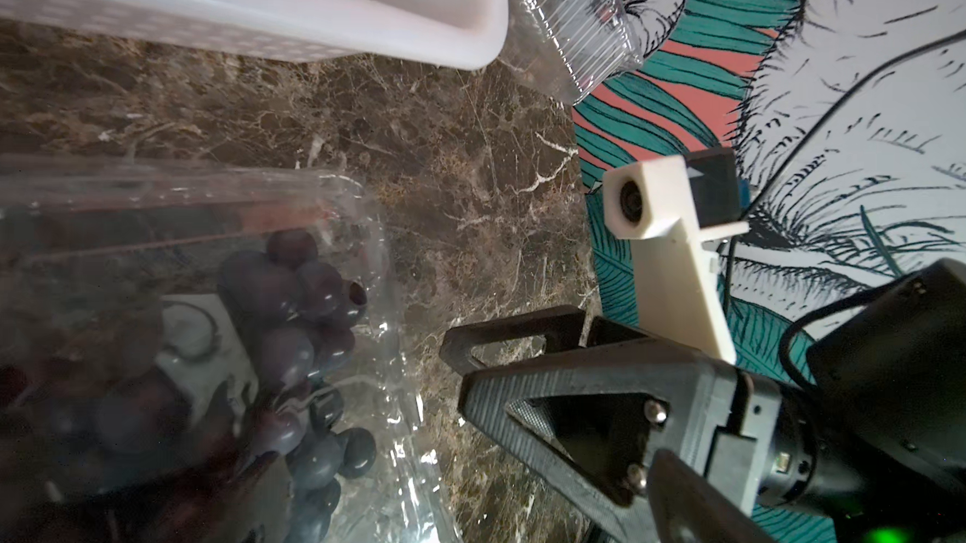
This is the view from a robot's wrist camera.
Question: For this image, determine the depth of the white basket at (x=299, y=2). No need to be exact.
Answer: 9 cm.

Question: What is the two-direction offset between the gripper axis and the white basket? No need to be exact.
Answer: Left: 4 cm; up: 10 cm.

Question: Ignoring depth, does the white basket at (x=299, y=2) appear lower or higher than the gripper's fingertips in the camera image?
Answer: Higher.

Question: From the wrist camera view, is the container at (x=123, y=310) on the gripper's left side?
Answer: Yes.

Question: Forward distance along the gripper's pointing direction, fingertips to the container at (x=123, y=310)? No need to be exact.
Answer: 5 cm.

